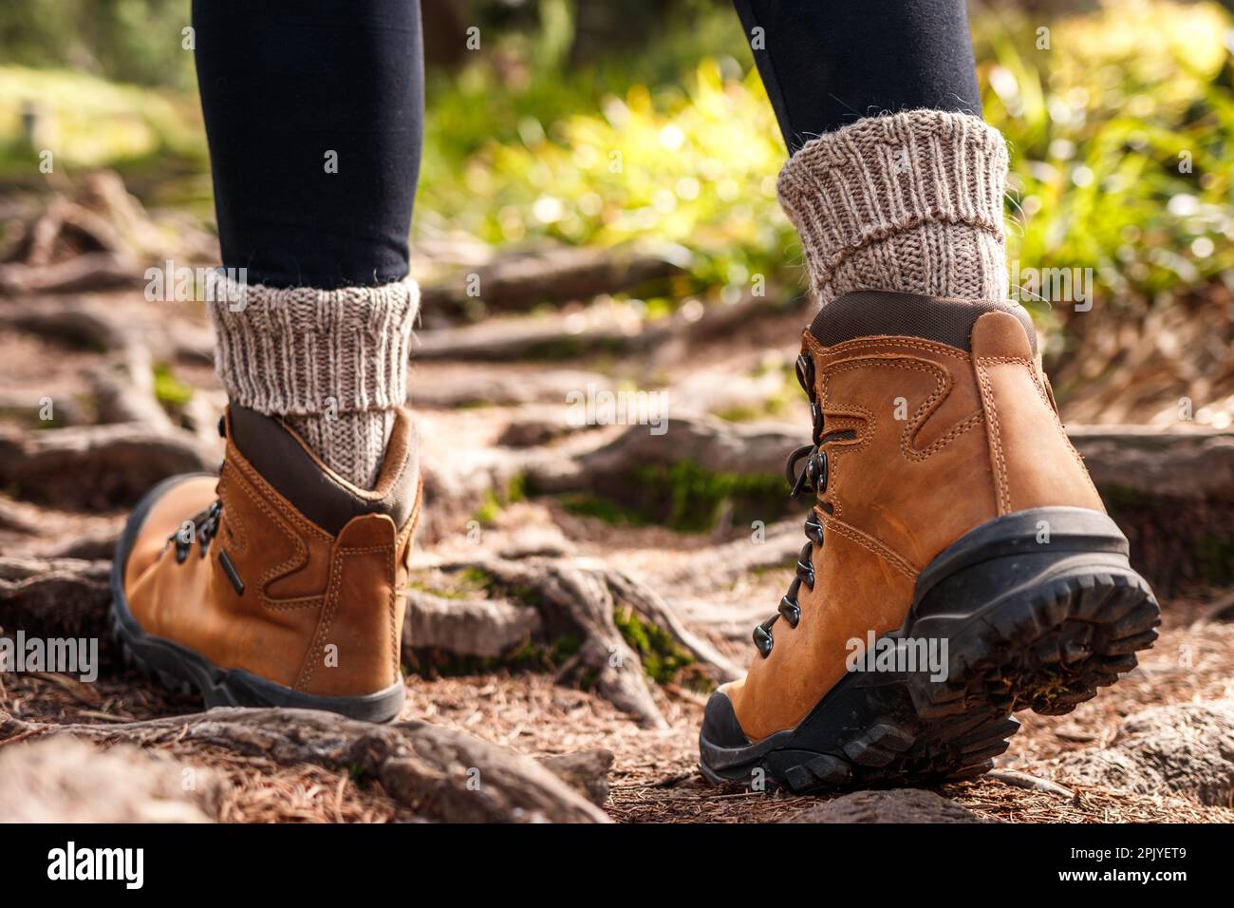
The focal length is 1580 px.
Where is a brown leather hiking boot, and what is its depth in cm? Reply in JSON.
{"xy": [929, 558], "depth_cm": 76.4}
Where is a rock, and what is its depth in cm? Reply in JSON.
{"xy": [888, 808], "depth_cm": 72.0}
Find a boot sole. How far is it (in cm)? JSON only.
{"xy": [992, 660], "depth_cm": 72.1}
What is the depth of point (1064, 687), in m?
0.735
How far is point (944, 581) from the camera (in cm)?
75.3
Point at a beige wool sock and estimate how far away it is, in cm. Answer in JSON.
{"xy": [901, 206], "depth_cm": 78.1}
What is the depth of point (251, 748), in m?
0.720
